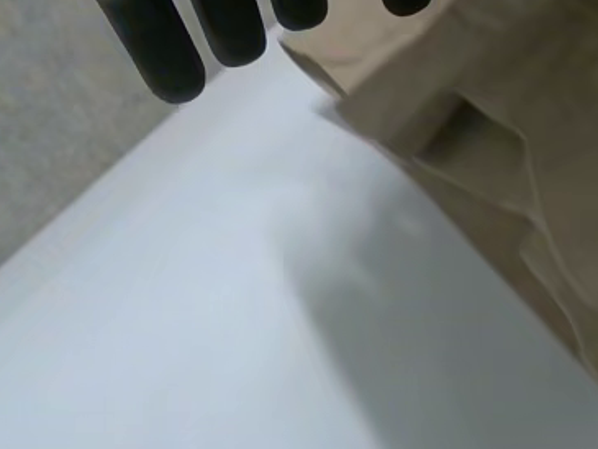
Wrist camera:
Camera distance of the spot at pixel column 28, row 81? About 545 millimetres
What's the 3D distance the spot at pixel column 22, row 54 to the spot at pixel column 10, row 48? About 9 millimetres
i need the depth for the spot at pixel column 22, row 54 About 536 millimetres
